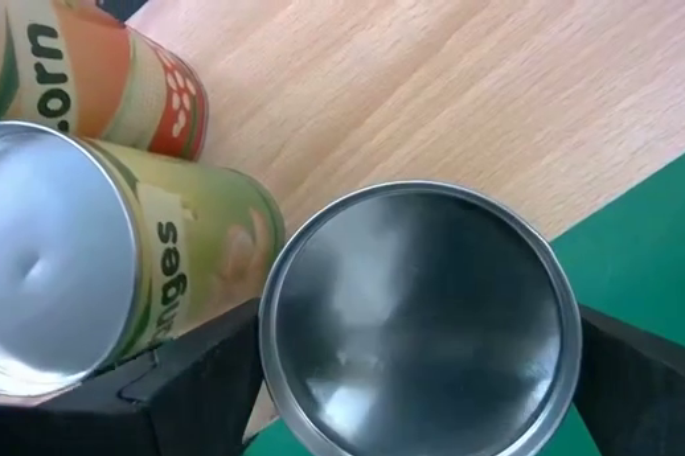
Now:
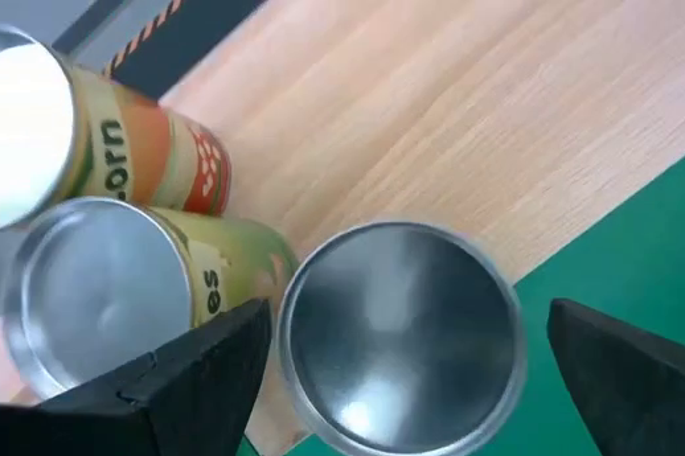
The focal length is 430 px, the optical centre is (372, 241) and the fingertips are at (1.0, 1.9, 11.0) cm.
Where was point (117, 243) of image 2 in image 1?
[49, 182]
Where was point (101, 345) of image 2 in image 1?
[27, 308]
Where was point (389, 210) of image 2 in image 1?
[390, 164]
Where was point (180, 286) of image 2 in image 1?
[123, 238]
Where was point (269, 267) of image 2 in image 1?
[247, 224]
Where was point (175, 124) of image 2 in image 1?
[137, 45]
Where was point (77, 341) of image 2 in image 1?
out of view
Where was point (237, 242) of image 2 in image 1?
[206, 191]
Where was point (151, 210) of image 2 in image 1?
[93, 144]
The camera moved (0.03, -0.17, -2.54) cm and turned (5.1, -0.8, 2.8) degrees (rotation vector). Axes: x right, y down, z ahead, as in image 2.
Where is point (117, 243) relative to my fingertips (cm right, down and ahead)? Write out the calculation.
In image 1: (49, 182)
Lens distortion: small
Without the rotation = (49, 182) rotated by (-5.1, 0.8, -2.8) degrees = (59, 236)
Shift in x = 59 − 117 = -58 px
Pixels from centre = 59 − 372 = -313 px
Depth = (focal length × move right − pixels from centre × move ahead) / shift = (430 × 0.03 − (-313) × (-2.54)) / (-58) = (12.9 − 795.02) / (-58) = -782.12 / (-58) = 13.5 cm
Right of the camera = (x − centre x) × depth / focal length = (117 − 372) × 13.5 / 430 = -8.0 cm
Down from the camera = (y − centre y) × depth / focal length = (243 − 241) × 13.5 / 430 = 0.1 cm
From the fingertips = (right, down, depth) − fingertips = (-8.0, 0.1, 13.5) − (1.0, 1.9, 11.0) = (-9.0, -1.8, 2.5) cm
Would closing now pinch that exact spot? no
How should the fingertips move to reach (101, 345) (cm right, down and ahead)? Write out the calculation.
In image 1: (27, 308)
Lens distortion: small
Without the rotation = (27, 308) rotated by (-5.1, 0.8, -2.8) degrees = (35, 364)
Shift in x = 35 − 101 = -66 px
Pixels from centre = 35 − 372 = -337 px
Depth = (focal length × move right − pixels from centre × move ahead) / shift = (430 × 0.03 − (-337) × (-2.54)) / (-66) = (12.9 − 855.98) / (-66) = -843.08 / (-66) = 12.8 cm
Right of the camera = (x − centre x) × depth / focal length = (101 − 372) × 12.8 / 430 = -8.1 cm
Down from the camera = (y − centre y) × depth / focal length = (345 − 241) × 12.8 / 430 = 3.1 cm
From the fingertips = (right, down, depth) − fingertips = (-8.1, 3.1, 12.8) − (1.0, 1.9, 11.0) = (-9.1, 1.2, 1.8) cm
Would closing now pinch that exact spot? no
